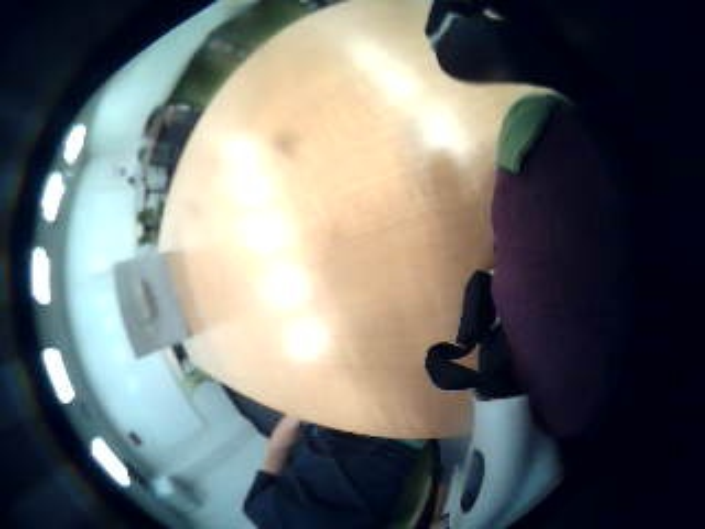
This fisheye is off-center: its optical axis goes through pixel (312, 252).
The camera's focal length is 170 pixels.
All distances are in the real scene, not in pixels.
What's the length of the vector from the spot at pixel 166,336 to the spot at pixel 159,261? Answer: 17.6 centimetres
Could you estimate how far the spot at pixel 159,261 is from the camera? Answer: 31.8 centimetres
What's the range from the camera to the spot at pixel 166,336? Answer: 28.0 centimetres
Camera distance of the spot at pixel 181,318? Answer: 31.8 centimetres
